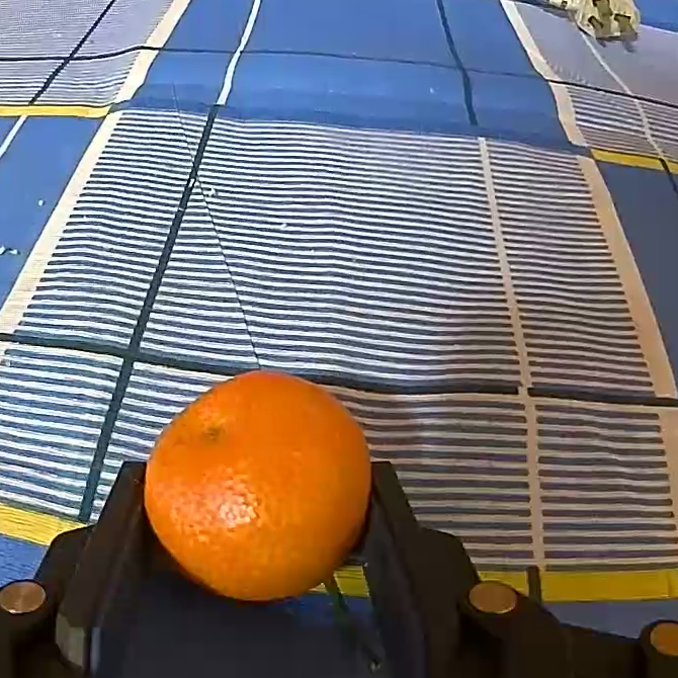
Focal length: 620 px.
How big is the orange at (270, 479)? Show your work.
Real span ≈ 3.9 cm
Edges: (180, 570), (343, 407)
Span in pixels = √((343 − 180)² + (570 − 407)²) = 231 px
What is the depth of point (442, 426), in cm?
13.3
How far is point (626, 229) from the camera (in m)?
0.175
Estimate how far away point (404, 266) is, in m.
0.166
